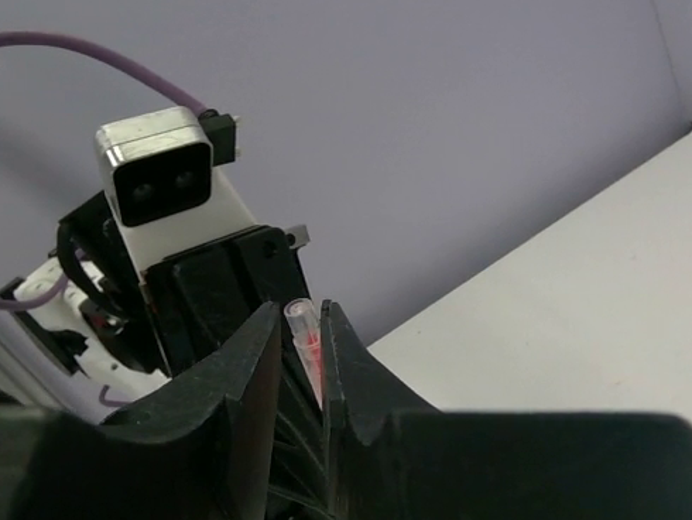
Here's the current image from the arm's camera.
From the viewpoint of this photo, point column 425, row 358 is 0.712 metres away.
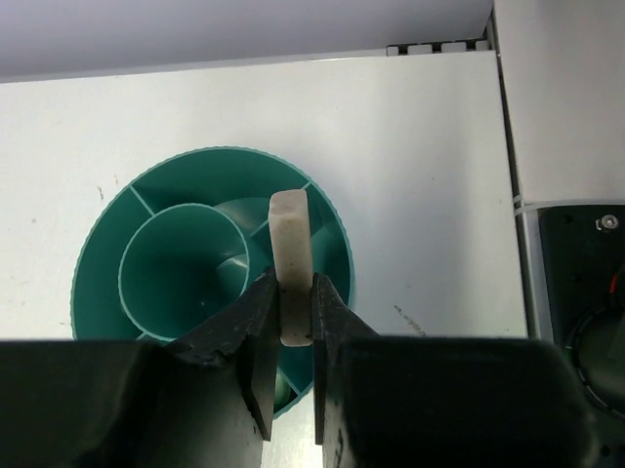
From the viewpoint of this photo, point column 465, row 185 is 0.285 metres away.
